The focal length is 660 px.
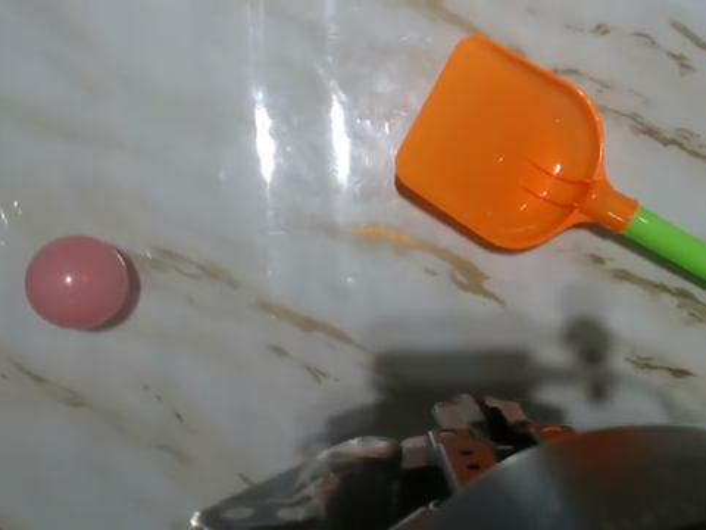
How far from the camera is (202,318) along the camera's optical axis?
0.421 m

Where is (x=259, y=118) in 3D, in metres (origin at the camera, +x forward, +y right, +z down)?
(0.416, -0.058, -0.091)

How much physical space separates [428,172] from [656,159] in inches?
5.87

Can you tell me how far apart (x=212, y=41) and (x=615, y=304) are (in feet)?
0.983

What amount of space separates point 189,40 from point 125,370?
0.686 ft

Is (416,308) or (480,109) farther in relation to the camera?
(416,308)

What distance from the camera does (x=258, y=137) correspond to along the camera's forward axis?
417 mm

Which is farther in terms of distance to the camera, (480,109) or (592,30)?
(592,30)

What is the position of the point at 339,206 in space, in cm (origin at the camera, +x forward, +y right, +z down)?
(41.8, -0.9, -3.7)

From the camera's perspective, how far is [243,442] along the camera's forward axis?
42.4cm

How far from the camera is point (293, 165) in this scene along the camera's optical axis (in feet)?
1.369

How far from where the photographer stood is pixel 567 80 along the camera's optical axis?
41.3cm

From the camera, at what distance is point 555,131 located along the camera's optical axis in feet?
1.302

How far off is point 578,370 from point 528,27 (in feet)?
0.709

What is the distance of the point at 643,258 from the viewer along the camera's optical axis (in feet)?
1.367

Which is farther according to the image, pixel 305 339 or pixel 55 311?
pixel 305 339

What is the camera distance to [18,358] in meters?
0.423

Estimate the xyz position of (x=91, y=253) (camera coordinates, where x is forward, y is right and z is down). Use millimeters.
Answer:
(383, -149, -6)

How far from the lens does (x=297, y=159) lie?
417mm

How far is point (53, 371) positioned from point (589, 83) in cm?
38.0

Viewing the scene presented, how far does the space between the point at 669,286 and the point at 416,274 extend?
15.9 cm
